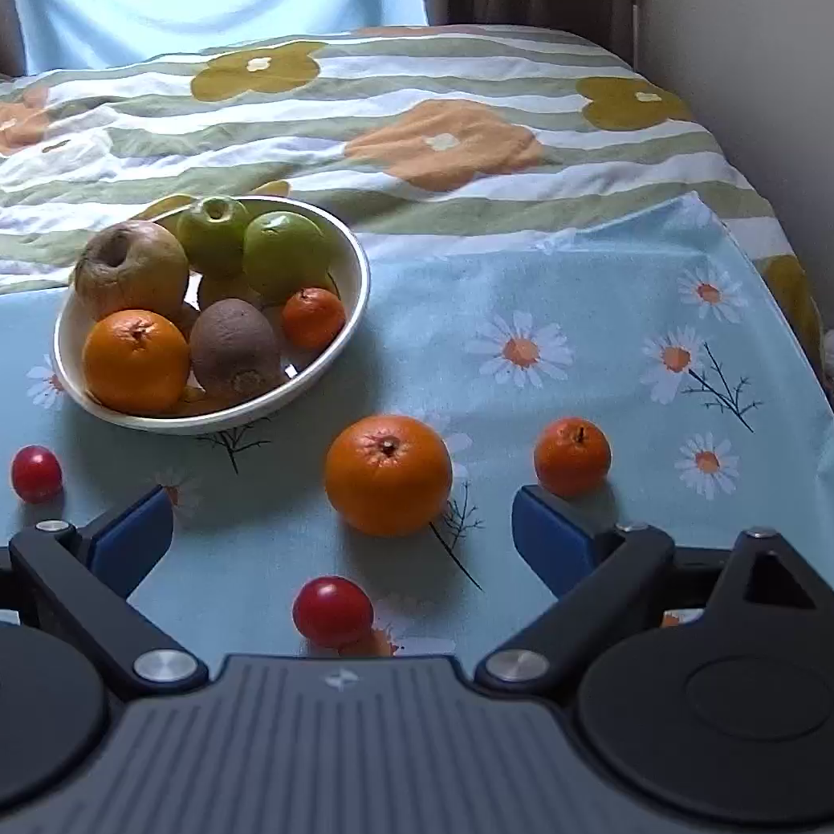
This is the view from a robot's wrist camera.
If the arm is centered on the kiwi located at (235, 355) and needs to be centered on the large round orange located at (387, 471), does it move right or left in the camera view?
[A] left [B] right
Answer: [B]
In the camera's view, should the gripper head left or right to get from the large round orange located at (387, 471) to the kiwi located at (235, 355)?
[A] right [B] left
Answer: [B]
